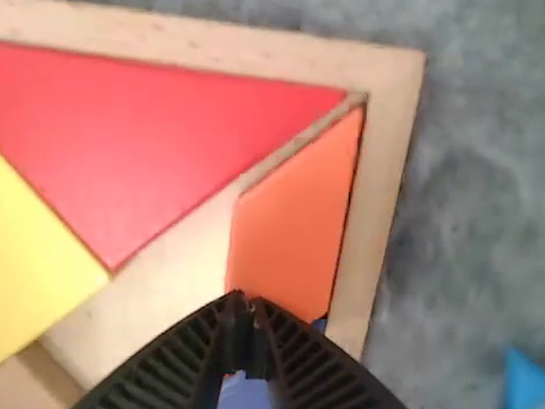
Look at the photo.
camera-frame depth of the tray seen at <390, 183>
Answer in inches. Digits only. 4.4
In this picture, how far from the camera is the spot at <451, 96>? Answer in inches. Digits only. 4.5
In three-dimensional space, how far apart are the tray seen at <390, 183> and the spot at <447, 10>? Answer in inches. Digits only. 1.5
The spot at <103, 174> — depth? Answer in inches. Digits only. 4.6
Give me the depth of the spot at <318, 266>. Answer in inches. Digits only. 4.7
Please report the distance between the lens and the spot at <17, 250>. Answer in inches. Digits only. 4.9
